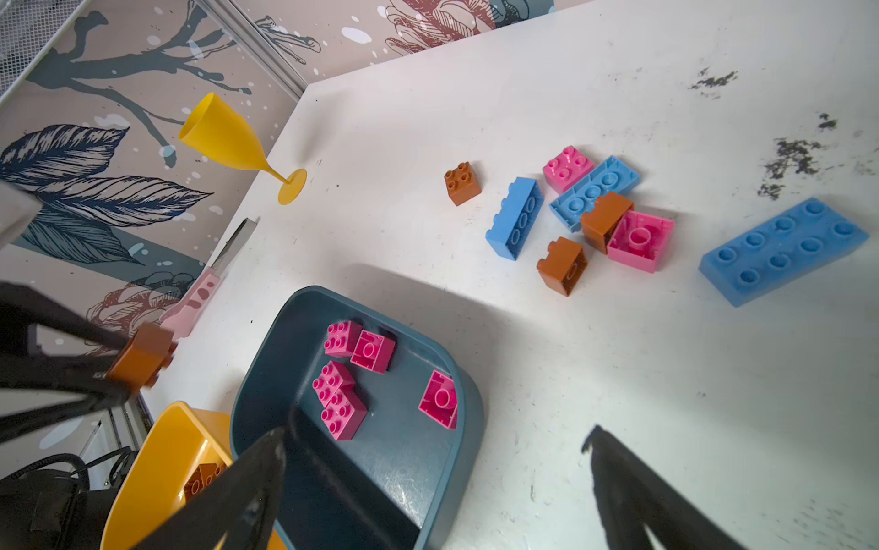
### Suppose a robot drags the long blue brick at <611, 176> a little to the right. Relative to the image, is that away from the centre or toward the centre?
away from the centre

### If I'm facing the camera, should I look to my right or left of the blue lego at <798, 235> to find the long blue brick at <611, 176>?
right

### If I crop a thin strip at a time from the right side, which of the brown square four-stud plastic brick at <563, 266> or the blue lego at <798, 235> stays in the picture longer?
the brown square four-stud plastic brick

